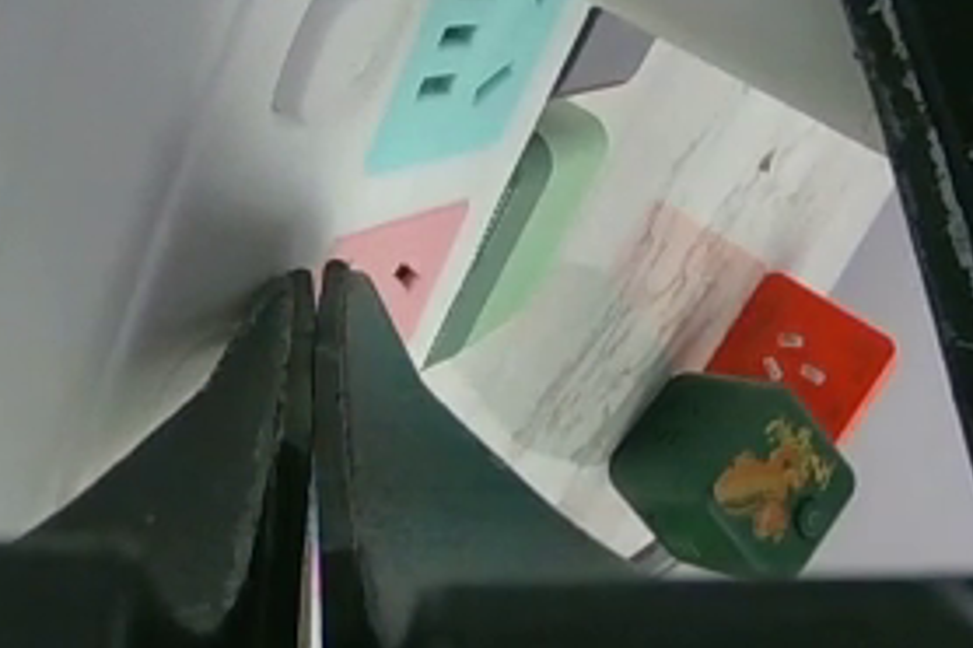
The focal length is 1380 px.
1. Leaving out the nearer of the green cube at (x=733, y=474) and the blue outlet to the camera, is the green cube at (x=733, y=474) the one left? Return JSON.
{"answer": "yes"}
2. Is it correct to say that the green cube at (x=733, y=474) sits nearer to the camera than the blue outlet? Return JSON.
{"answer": "no"}
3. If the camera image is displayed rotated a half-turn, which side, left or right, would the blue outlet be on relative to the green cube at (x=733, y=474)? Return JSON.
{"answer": "right"}
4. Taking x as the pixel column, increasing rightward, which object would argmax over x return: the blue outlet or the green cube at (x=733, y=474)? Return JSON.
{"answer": "the green cube"}
